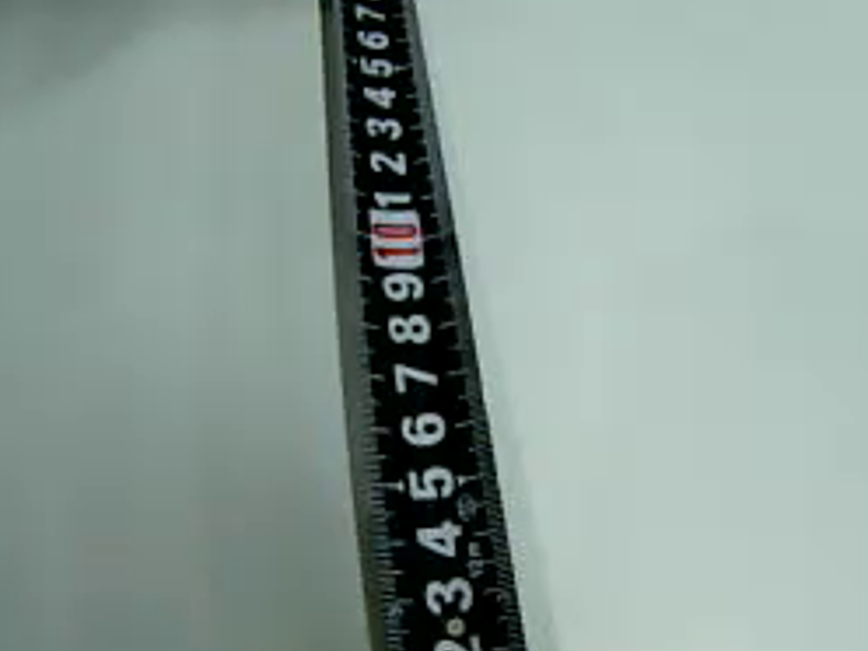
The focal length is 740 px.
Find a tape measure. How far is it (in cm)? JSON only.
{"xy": [425, 484], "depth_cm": 12.1}
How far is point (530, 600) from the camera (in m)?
0.137
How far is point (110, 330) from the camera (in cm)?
15.6
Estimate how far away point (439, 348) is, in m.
0.131
